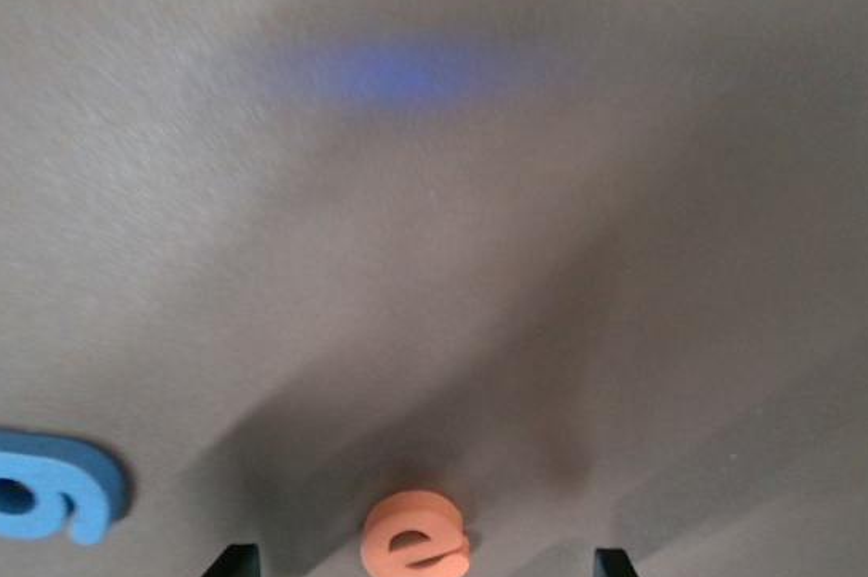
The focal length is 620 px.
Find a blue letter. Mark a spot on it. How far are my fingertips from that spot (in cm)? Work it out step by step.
Where the fingertips would meet: pixel (432, 566), depth ≈ 16.4 cm
Blue letter: pixel (39, 506), depth ≈ 13.7 cm
Ahead = object depth - fingertip depth = 13.7 - 16.4 = -2.7 cm
Right of the fingertips ≈ -8.6 cm
Down from the fingertips ≈ -2.3 cm
Total distance = √(ahead² + right² + down²) = √((-2.7)² + (-8.6)² + (-2.3)²) = 9.3 cm
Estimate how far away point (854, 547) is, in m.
0.167
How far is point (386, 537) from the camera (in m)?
0.147
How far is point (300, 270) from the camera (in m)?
0.129
